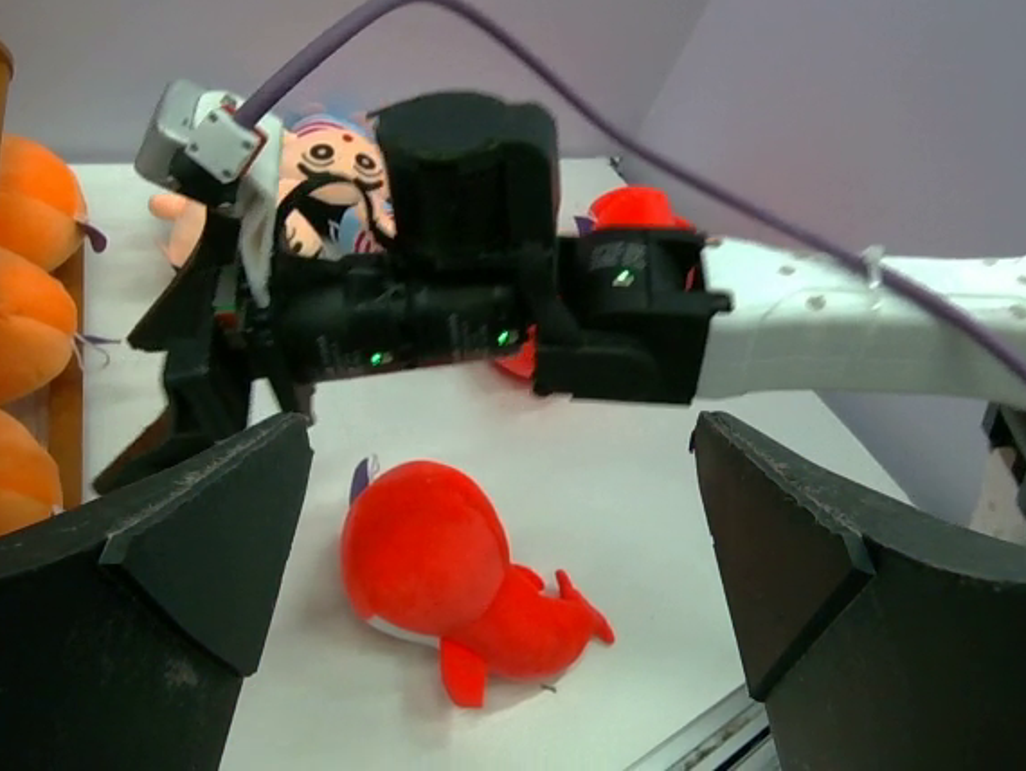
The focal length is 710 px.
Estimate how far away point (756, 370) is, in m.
0.31
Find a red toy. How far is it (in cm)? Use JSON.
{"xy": [429, 571], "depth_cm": 44.0}
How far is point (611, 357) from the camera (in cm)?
29.6
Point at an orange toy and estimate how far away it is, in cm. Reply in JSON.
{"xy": [9, 478], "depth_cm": 37.1}
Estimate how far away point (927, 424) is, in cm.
82.8
